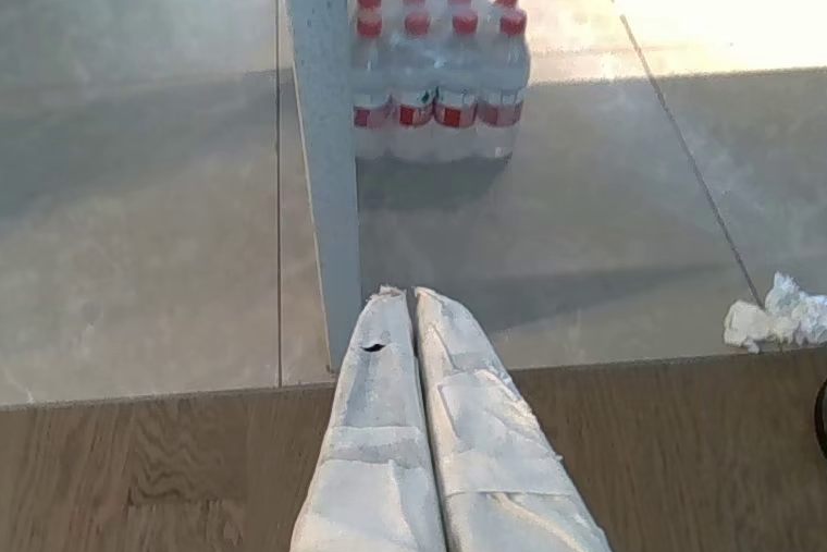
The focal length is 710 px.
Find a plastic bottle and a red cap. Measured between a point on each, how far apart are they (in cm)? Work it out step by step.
Plastic bottle: pixel (504, 73), depth ≈ 95.3 cm
Red cap: pixel (514, 19), depth ≈ 91.8 cm
Gap in the image plane ≈ 5.8 cm
Depth gap = 95.3 - 91.8 = 3.5 cm
Distance = √(gap in the image plane² + depth gap²) = √(5.8² + 3.5²) = 6.8 cm
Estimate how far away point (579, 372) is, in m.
0.866
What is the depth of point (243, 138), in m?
1.121
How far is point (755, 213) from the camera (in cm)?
99.5
